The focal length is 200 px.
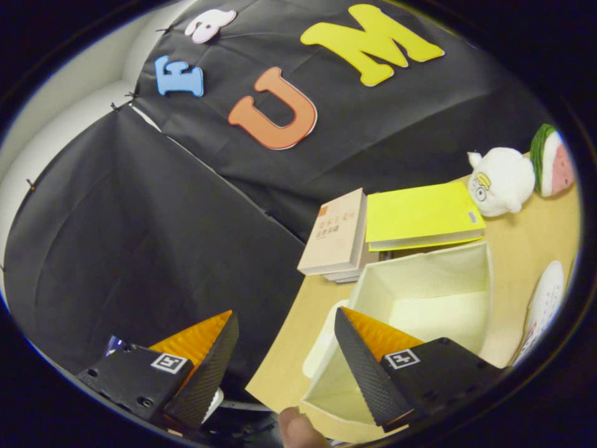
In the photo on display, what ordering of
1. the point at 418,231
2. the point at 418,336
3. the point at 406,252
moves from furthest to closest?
1. the point at 406,252
2. the point at 418,231
3. the point at 418,336

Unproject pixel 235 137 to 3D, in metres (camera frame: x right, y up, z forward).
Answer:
(-0.234, 0.381, 0.668)

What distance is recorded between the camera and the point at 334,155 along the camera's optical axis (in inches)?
24.49

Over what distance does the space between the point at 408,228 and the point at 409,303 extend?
17.7 cm

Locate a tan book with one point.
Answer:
[336,233]

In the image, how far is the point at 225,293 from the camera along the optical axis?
73.1 cm

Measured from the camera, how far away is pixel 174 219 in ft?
2.22

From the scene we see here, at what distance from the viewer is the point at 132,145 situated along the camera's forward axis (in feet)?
1.95

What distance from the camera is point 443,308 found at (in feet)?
0.86

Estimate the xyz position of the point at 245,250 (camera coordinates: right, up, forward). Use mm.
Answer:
(-218, -126, 811)

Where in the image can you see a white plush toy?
[500, 180]

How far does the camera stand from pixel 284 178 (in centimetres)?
74.2

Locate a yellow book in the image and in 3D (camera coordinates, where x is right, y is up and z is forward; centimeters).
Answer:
[420,214], at (26.9, 2.6, 38.3)

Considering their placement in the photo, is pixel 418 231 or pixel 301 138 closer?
pixel 418 231

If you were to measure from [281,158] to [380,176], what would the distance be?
0.35 meters

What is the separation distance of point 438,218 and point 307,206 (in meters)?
0.55

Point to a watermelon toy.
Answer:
[553, 161]

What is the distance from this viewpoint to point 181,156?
0.72m

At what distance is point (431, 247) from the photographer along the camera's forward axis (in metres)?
0.39

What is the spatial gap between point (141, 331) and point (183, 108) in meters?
1.07

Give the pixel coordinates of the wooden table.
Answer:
(522, 249)

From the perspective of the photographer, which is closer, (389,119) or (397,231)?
(397,231)

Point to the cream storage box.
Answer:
[428, 280]
